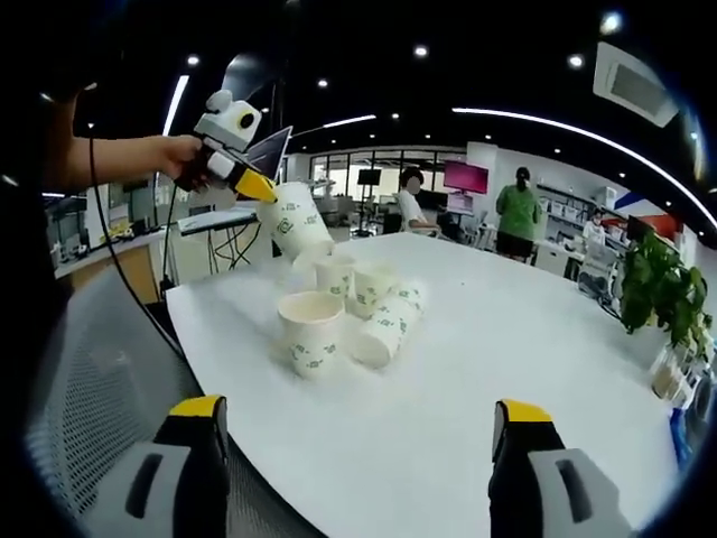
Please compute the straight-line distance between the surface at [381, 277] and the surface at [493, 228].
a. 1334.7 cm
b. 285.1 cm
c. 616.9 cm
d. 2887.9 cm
b

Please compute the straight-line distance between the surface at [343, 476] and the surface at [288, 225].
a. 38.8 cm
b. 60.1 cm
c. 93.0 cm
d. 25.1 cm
d

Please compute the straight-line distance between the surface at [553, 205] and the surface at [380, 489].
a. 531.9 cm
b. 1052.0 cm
a

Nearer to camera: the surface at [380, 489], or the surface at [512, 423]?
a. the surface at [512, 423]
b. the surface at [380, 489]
a

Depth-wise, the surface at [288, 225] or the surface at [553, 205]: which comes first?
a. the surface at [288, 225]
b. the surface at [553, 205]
a

